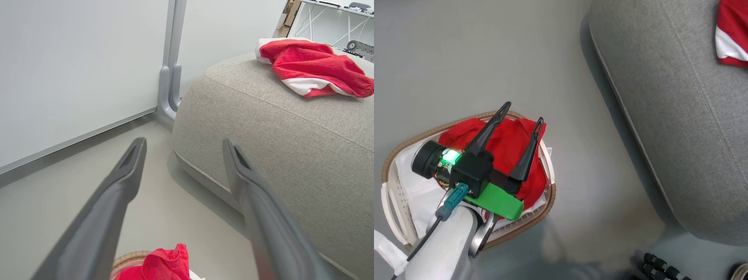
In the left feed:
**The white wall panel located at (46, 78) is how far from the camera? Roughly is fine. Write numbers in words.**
three hundred ninety millimetres

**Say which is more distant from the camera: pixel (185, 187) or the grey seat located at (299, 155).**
pixel (185, 187)

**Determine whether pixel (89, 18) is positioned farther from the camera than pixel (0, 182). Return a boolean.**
false

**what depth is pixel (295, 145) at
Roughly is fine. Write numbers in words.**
three hundred twenty-five millimetres

